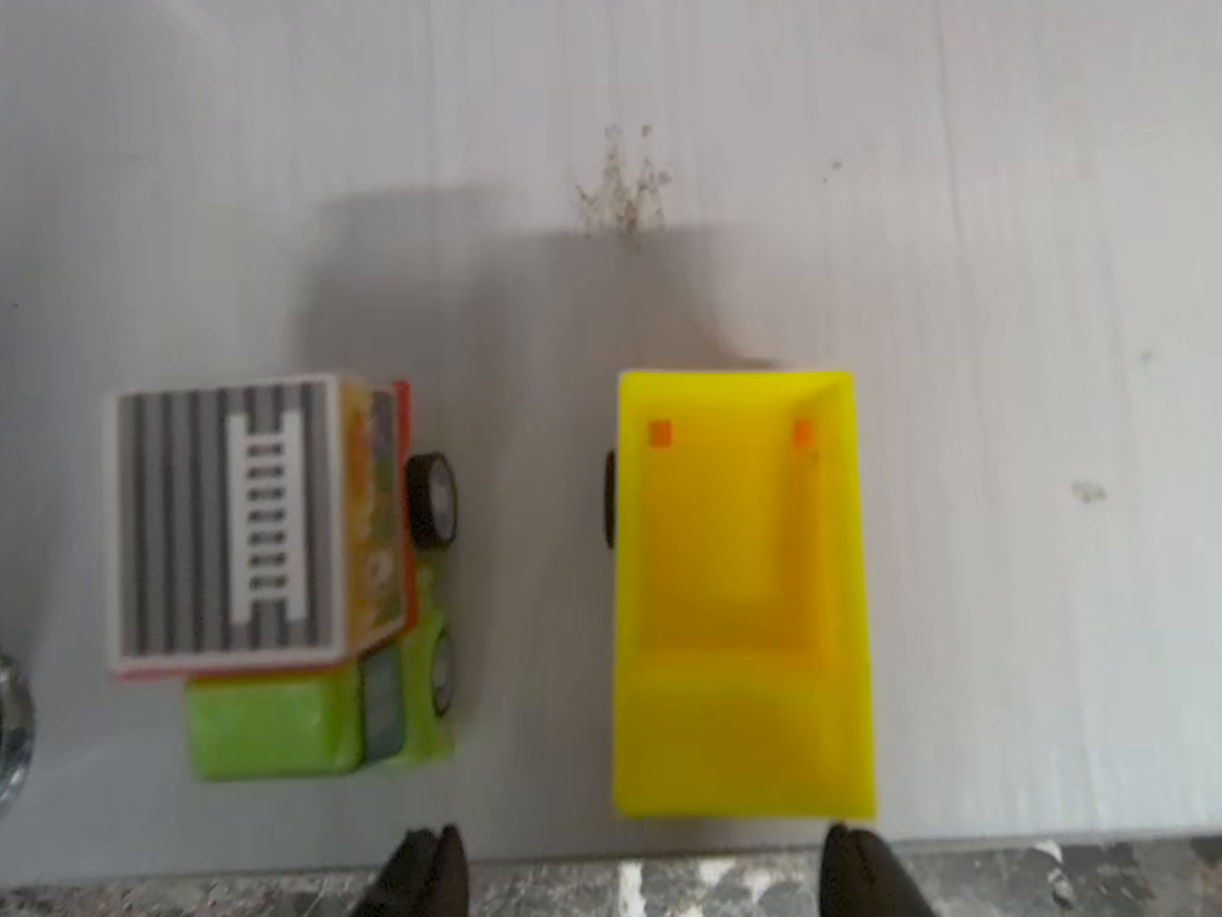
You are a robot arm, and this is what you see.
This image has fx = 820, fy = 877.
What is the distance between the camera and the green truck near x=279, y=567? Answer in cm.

roughly 8.5 centimeters

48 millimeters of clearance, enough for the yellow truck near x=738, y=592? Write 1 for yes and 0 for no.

1

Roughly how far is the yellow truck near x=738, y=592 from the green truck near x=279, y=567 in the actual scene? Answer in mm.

roughly 49 millimeters

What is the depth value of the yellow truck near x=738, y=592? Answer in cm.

roughly 9.0 centimeters

